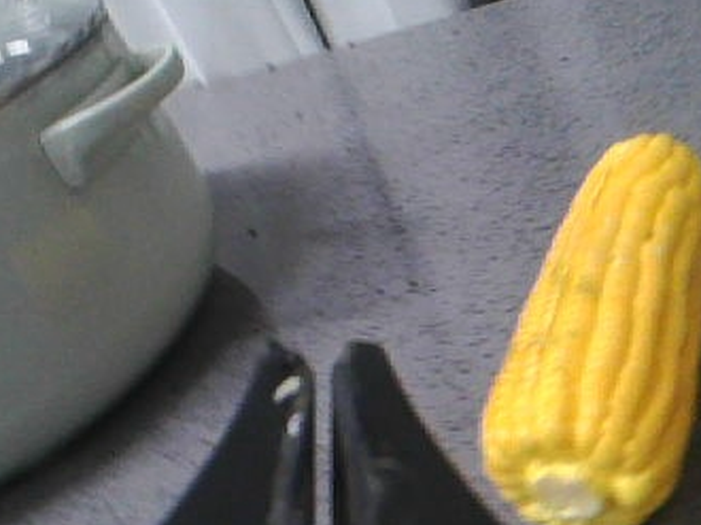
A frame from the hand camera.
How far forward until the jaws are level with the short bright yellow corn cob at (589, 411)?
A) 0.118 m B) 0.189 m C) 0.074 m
A)
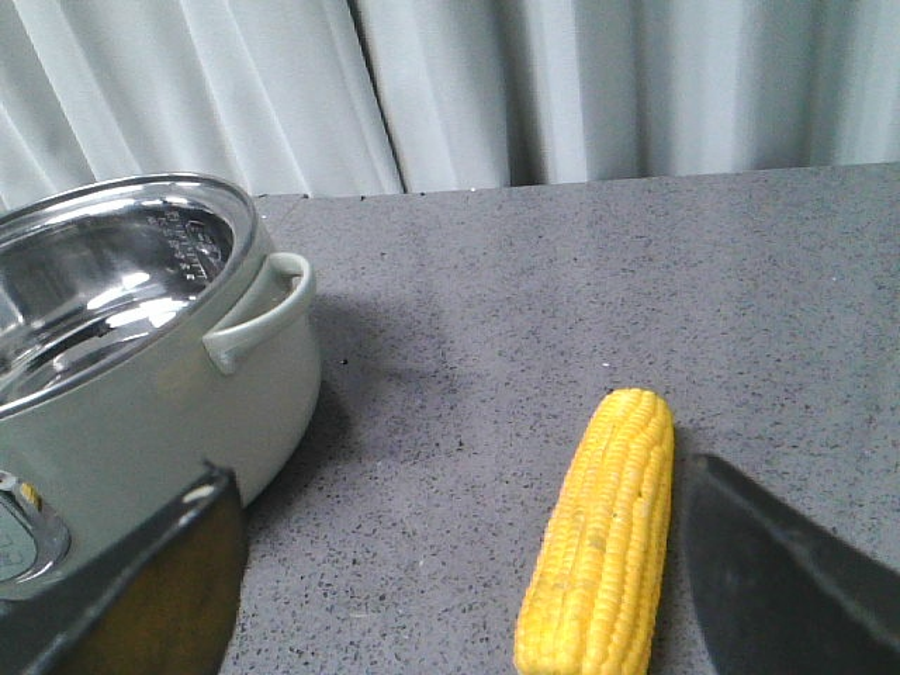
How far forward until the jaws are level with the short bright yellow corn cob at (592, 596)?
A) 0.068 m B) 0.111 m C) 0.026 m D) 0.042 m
B)
